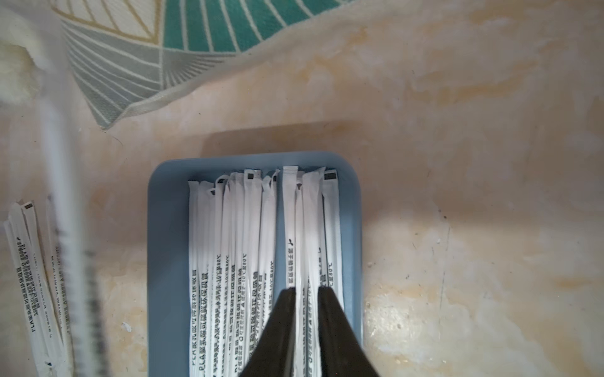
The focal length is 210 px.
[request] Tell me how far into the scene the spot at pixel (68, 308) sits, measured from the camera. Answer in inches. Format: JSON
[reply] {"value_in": 11.2}
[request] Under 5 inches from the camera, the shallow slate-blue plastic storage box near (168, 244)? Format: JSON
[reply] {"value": false}
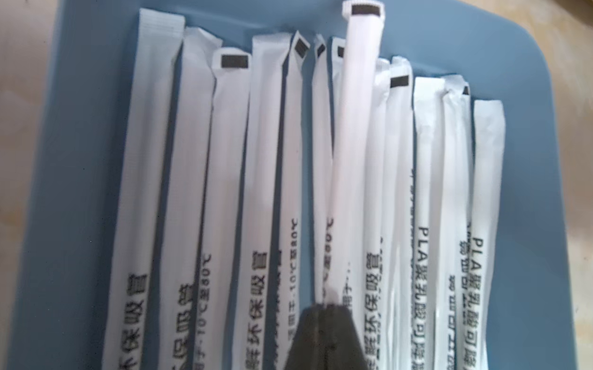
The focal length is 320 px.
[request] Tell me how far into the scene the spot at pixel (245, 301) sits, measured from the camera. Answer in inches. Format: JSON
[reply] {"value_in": 4.8}
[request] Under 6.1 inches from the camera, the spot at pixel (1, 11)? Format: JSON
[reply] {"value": true}
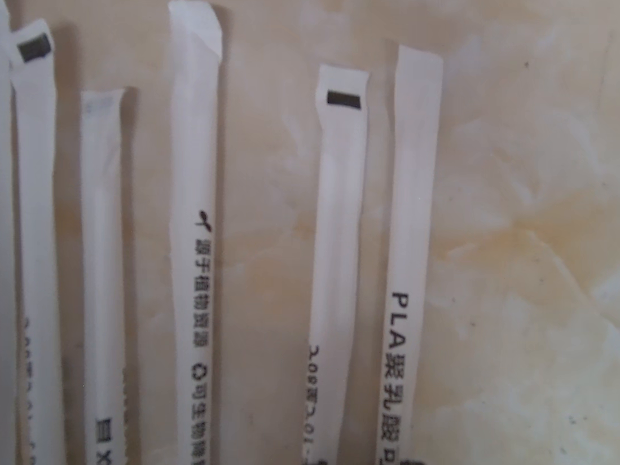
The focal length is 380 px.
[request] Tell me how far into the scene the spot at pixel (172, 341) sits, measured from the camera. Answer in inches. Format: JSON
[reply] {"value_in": 4.2}
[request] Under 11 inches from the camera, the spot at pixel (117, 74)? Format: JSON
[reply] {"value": true}
